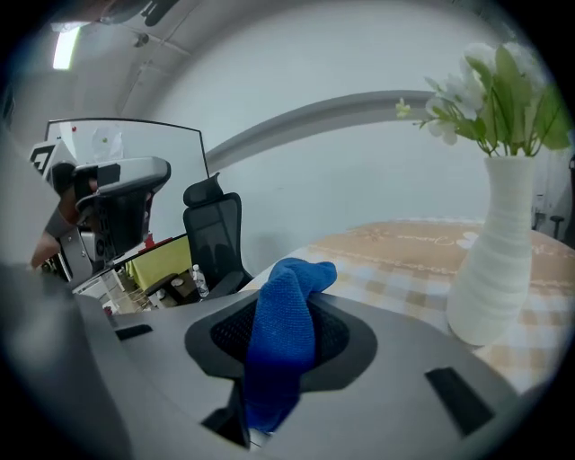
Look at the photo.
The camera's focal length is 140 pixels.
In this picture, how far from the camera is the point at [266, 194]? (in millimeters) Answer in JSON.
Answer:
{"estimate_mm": 1099}
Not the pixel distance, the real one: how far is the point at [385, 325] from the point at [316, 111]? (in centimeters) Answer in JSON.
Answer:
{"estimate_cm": 108}
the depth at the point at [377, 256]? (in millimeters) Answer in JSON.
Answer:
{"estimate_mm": 277}
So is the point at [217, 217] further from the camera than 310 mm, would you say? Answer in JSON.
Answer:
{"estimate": true}
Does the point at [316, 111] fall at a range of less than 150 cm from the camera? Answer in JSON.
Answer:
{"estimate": true}
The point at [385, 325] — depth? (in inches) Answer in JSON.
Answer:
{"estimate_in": 2}
